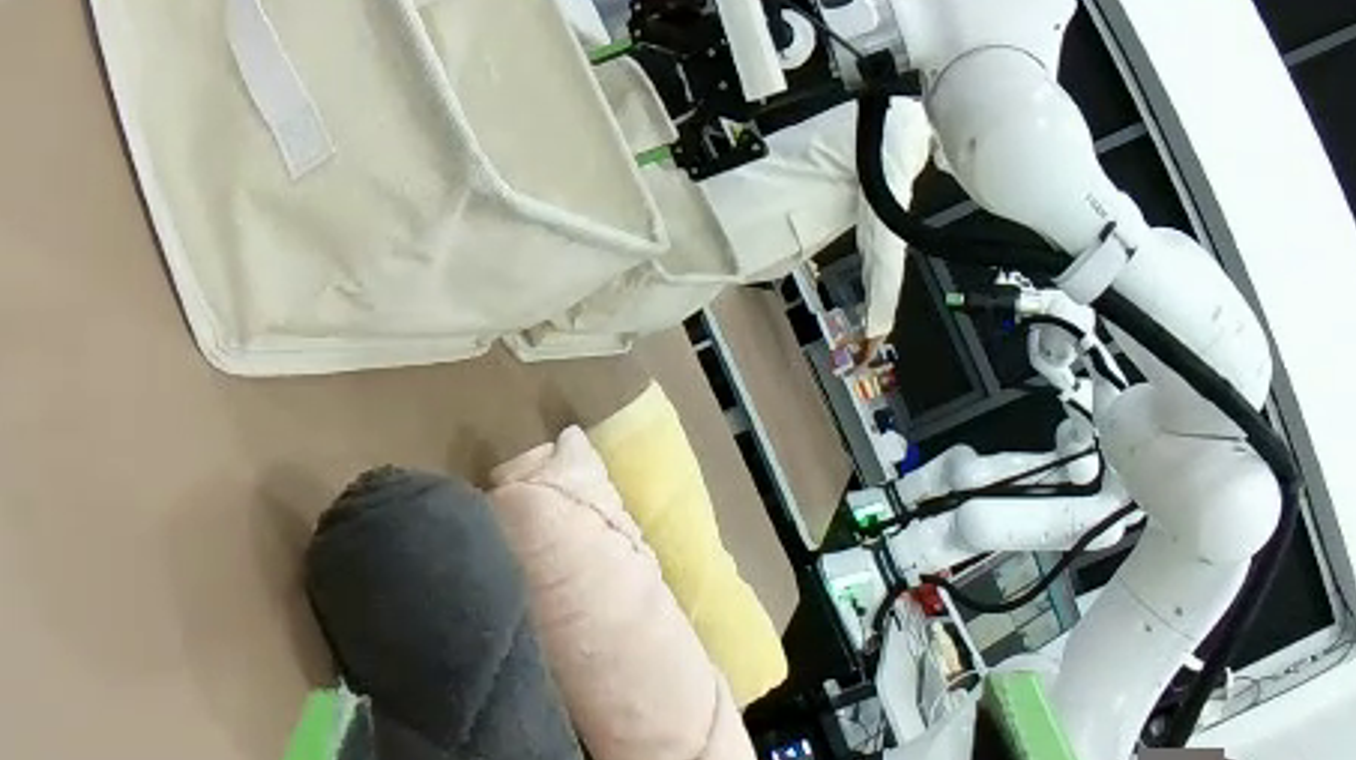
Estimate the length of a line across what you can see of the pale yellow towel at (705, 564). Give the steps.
Actual size: about 20.5 cm
Opposite edges: (624, 408), (769, 687)
Apparent size = sqrt((769 - 624)^2 + (687 - 408)^2) = 314 px
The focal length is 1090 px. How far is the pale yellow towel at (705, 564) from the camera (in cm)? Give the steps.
Distance from the camera = focal length * actual size / apparent size = 1090 * 20.5 / 314 = 71.2 cm
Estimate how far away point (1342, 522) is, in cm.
383.4
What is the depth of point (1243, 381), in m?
0.724
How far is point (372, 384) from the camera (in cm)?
51.3
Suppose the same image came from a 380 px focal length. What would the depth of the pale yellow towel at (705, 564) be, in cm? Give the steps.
Distance from the camera = focal length * actual size / apparent size = 380 * 20.5 / 314 = 24.8 cm
